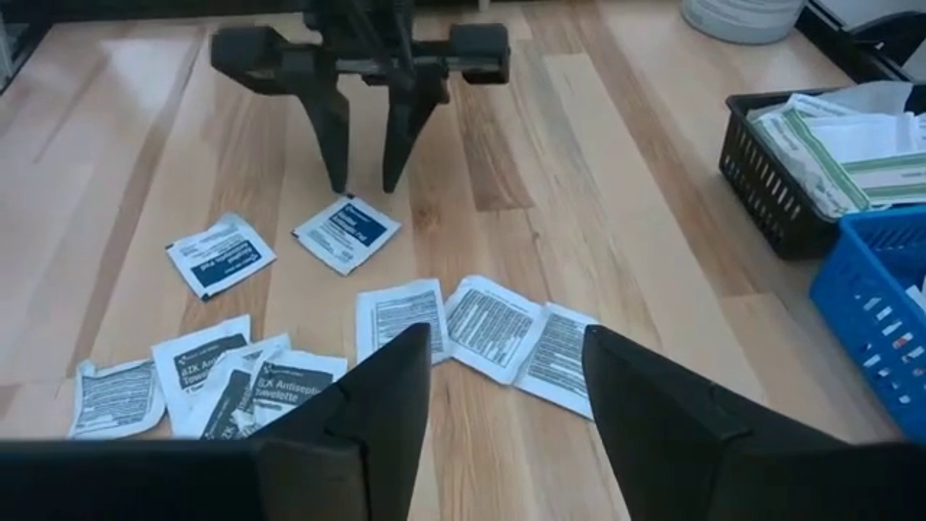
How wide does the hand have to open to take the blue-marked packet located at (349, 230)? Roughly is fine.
About 5 centimeters

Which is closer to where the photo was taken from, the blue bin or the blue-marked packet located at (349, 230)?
The blue bin

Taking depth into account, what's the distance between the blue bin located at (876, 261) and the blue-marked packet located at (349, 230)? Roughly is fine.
About 28 centimeters

